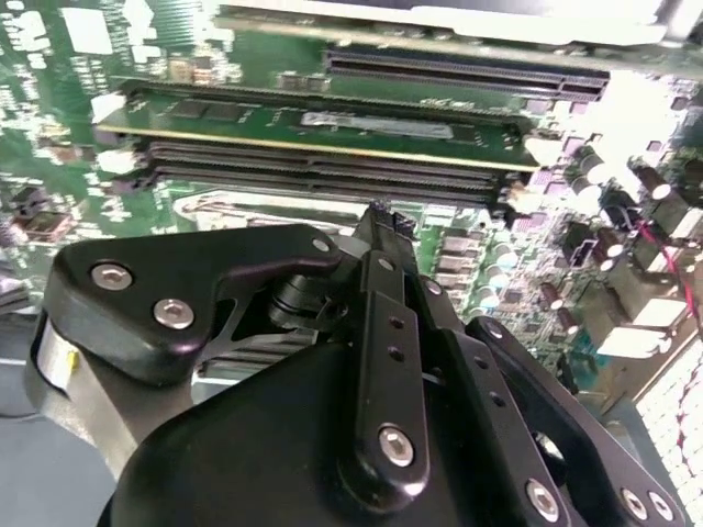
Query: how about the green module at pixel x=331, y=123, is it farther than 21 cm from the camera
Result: Nope.
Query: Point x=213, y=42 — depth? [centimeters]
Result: 14.1 cm.
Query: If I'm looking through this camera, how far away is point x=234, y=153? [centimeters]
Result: 16.3 cm.
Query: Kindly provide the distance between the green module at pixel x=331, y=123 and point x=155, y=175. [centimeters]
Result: 7.5 cm.
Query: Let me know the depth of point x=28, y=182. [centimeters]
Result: 18.1 cm.
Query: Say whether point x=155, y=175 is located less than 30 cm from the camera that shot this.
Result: Yep.
